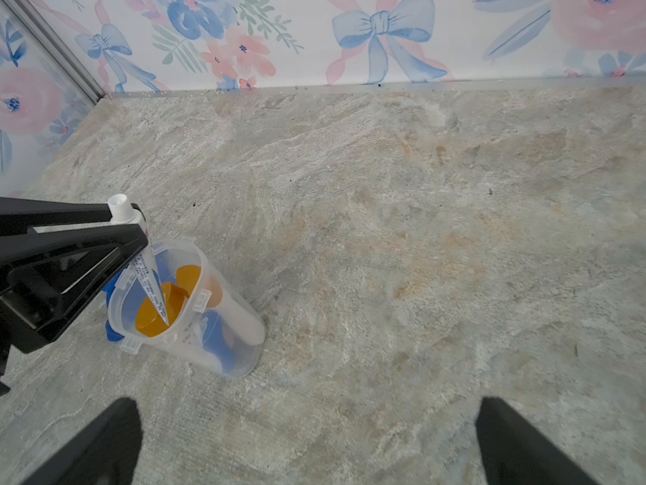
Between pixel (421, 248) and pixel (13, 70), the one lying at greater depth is pixel (13, 70).
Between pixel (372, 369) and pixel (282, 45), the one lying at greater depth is pixel (282, 45).
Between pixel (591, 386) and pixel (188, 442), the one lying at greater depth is pixel (188, 442).
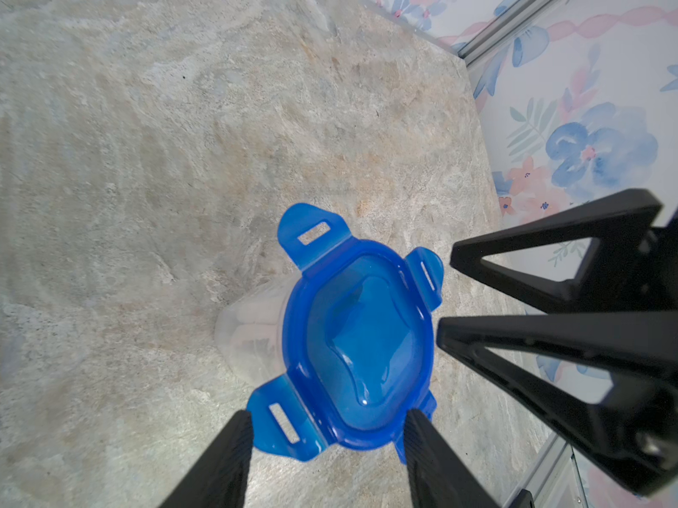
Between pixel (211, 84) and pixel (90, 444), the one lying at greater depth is pixel (211, 84).
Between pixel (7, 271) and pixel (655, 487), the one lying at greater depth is pixel (7, 271).
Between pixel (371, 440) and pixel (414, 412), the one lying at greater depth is pixel (371, 440).
